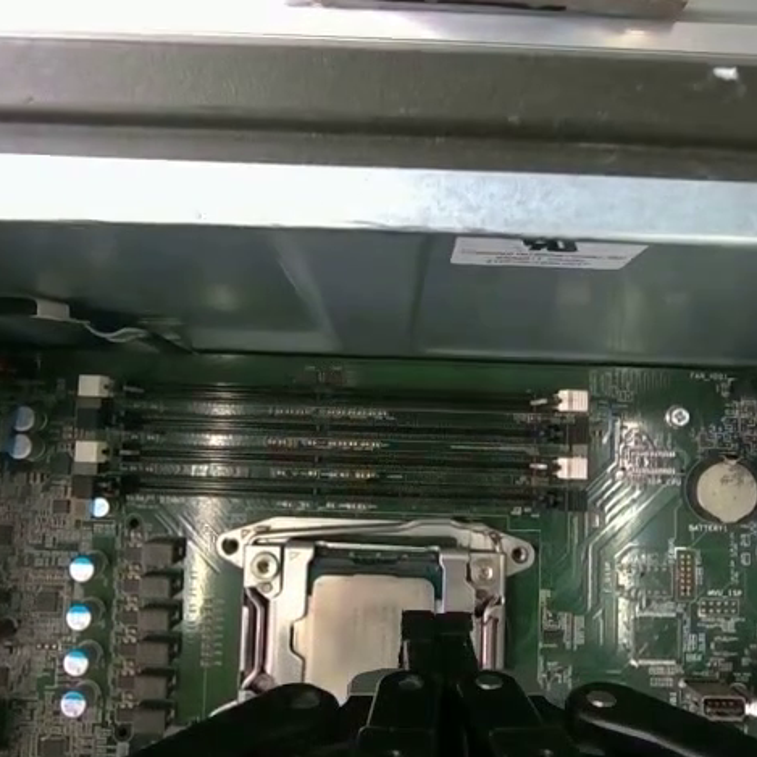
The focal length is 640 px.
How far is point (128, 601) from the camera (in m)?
0.205
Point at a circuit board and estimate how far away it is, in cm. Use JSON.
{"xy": [665, 585], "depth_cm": 20.8}
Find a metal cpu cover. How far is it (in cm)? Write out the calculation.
Position in the image: (331, 585)
Edge pixels: (244, 609), (504, 609)
Size in the image = 504 - 244 = 260 px
True size ≈ 8.2 cm
Distance from the camera = focal length * true size / size in the image = 640 * 8.2 / 260 = 20.2 cm
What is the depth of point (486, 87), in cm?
6.4
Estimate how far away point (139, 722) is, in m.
0.196
